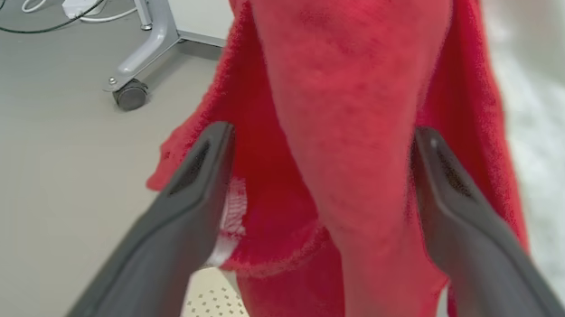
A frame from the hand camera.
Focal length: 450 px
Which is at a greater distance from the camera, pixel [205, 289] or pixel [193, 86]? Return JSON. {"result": "pixel [193, 86]"}
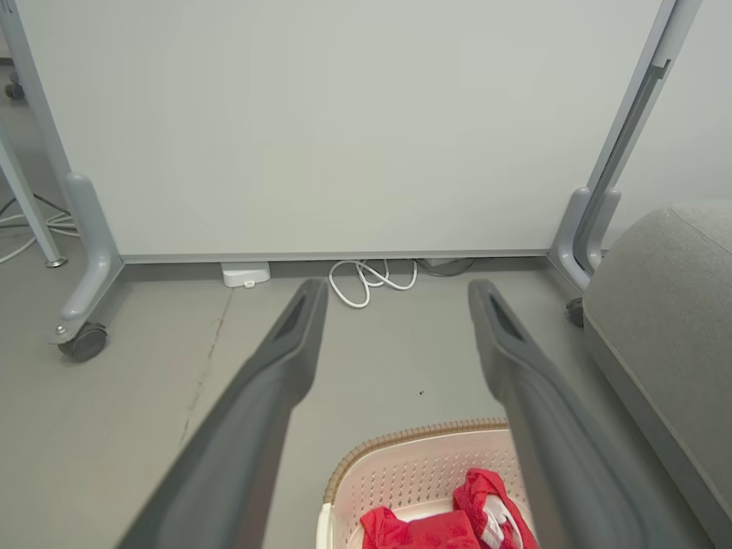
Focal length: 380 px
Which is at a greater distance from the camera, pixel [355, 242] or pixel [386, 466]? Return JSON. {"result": "pixel [355, 242]"}
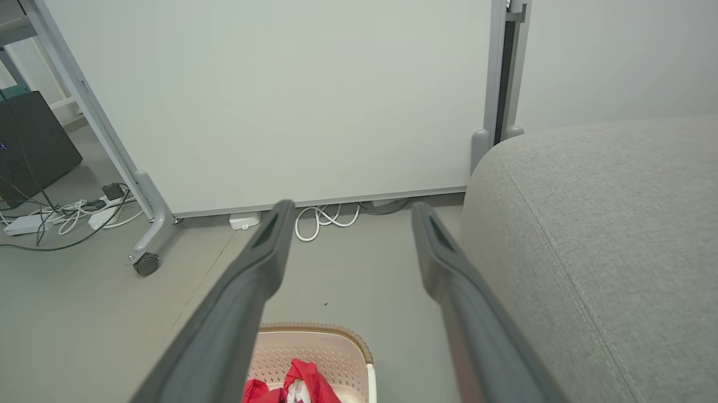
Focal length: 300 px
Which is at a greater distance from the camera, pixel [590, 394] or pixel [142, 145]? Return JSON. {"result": "pixel [142, 145]"}
